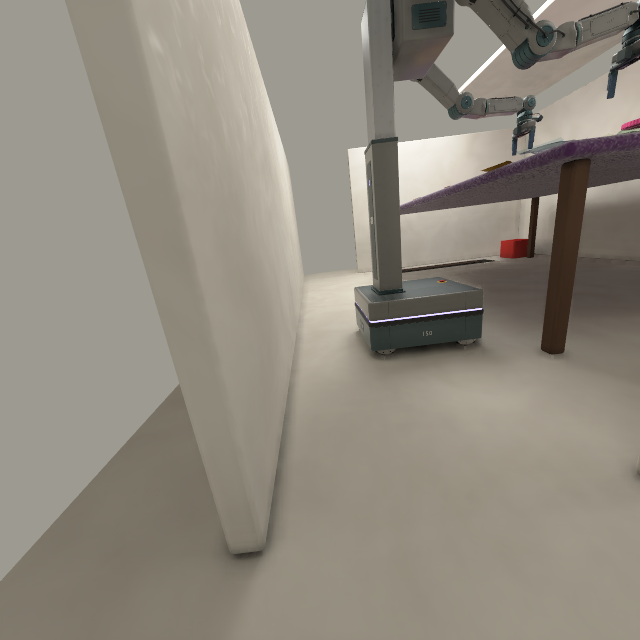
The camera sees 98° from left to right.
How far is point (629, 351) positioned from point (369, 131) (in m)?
1.37

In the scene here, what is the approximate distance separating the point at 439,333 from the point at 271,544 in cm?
102.3

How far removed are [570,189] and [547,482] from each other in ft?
3.05

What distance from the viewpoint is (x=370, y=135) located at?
1217 mm

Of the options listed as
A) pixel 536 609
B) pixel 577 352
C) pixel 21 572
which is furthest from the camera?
pixel 577 352

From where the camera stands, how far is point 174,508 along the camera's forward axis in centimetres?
64.5

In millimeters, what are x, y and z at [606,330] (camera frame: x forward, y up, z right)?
(1257, -48, 1302)

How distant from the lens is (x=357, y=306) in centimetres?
154.2

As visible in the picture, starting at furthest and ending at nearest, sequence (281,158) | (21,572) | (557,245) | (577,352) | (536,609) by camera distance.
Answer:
(281,158) → (577,352) → (557,245) → (21,572) → (536,609)

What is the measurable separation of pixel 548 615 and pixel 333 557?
0.32 meters

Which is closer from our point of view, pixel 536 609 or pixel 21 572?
pixel 536 609

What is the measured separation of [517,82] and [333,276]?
3.01m

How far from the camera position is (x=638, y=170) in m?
1.56

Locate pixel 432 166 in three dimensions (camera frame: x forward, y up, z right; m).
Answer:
(3.644, 2.022, 1.482)

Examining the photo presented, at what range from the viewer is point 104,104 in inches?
12.57

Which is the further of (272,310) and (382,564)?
(272,310)

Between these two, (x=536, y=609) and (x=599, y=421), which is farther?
(x=599, y=421)

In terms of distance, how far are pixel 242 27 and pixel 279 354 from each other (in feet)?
4.22

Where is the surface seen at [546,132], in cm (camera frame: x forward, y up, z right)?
(328.5, 222.6, 268.9)

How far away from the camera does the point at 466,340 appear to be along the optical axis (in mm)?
1275

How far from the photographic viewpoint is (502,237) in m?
3.93

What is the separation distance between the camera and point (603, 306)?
1549 mm

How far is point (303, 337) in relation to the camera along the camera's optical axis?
1664mm
